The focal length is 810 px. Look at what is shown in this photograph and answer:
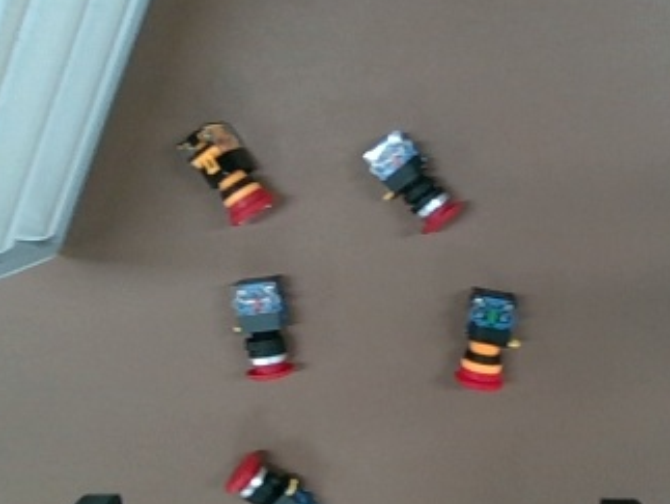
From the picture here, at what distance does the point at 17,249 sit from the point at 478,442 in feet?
1.261

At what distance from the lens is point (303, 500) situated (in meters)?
0.659

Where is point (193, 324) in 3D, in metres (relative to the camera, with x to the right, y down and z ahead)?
(-0.112, 0.058, 0.664)

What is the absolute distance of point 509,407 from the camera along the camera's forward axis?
25.45 inches

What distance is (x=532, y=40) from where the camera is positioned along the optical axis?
0.596m

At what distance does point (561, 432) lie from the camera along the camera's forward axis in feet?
2.117

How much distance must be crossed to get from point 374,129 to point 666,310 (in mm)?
272

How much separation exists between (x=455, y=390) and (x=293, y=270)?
16.3 cm

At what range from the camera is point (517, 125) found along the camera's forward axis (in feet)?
1.994

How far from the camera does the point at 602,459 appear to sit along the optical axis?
645mm

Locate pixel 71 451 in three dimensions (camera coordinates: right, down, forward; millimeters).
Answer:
(-218, 166, 695)

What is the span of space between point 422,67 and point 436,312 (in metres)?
0.192

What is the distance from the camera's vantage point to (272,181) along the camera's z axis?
63.7cm

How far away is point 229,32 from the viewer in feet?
2.038

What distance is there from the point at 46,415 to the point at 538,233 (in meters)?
0.431

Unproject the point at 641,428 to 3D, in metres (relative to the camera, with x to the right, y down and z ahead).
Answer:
(0.251, 0.144, 0.637)

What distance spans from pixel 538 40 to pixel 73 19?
1.077 ft

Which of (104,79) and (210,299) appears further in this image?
(210,299)

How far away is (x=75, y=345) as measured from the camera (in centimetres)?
67.8

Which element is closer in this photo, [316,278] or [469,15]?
[469,15]

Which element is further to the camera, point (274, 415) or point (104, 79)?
point (274, 415)
